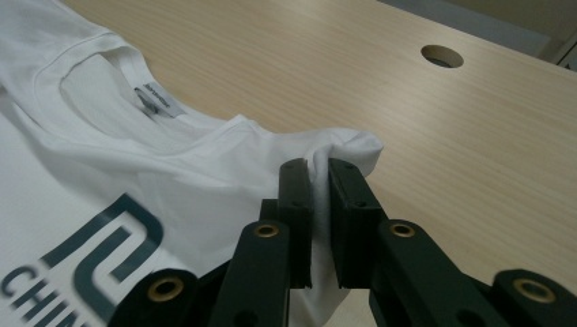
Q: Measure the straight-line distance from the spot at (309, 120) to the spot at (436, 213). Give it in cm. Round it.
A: 12cm
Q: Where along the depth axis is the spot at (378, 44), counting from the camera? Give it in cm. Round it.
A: 35cm
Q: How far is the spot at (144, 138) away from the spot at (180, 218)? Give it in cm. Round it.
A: 8cm
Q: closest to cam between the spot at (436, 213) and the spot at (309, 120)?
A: the spot at (436, 213)
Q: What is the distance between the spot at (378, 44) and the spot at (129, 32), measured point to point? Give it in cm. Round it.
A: 28cm
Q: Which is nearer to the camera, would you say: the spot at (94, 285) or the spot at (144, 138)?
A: the spot at (94, 285)
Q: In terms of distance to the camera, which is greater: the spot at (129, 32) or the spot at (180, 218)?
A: the spot at (129, 32)
